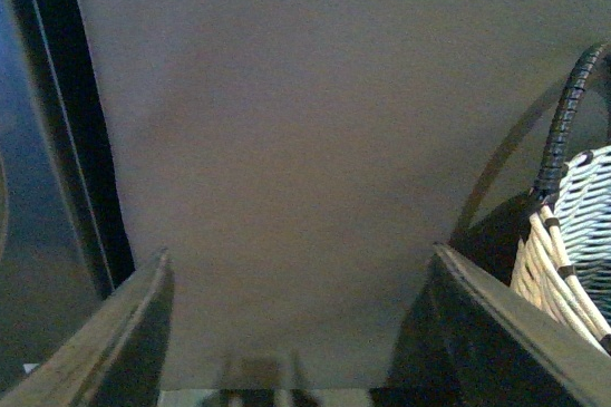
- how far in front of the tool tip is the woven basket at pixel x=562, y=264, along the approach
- 9.0 cm.
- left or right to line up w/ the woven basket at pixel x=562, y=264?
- Right.
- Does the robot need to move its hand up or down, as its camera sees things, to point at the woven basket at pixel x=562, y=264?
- Down.
